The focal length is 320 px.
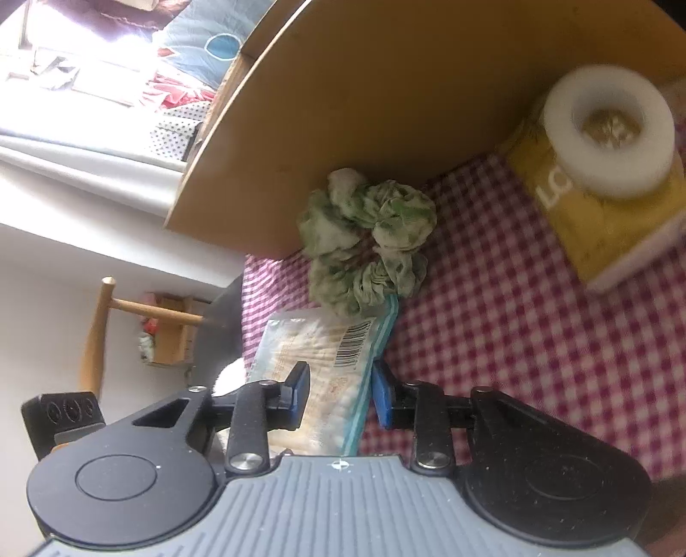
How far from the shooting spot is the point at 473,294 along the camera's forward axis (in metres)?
0.134

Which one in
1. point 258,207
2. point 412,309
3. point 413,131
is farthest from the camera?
point 258,207

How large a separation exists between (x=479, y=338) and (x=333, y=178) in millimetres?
105

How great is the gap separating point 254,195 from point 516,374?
0.565ft

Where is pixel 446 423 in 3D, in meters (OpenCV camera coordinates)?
(0.026, 0.032, 0.072)

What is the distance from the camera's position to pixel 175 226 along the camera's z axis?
22.4 cm

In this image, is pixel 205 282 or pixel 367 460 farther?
pixel 205 282

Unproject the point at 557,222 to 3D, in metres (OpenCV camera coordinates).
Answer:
(0.074, -0.025, 0.091)

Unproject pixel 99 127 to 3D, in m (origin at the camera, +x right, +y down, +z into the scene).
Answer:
(-1.551, -1.067, 1.417)

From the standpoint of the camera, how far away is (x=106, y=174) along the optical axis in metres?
0.846

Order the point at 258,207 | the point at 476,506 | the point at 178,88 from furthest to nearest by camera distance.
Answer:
the point at 178,88 > the point at 258,207 > the point at 476,506

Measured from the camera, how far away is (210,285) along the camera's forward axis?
44.12 inches

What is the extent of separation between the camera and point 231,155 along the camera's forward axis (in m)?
0.153

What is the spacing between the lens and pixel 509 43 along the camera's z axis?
0.080 metres

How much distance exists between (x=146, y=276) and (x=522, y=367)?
120.6 centimetres

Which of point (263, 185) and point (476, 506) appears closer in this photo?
point (476, 506)

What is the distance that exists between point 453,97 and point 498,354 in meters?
0.109

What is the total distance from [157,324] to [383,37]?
131.9 cm

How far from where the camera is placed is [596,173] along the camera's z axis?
6.7 centimetres

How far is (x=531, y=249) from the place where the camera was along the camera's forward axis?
115 mm

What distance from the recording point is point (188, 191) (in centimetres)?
18.3

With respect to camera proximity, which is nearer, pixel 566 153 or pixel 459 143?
pixel 566 153

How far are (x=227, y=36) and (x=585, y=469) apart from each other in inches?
75.04
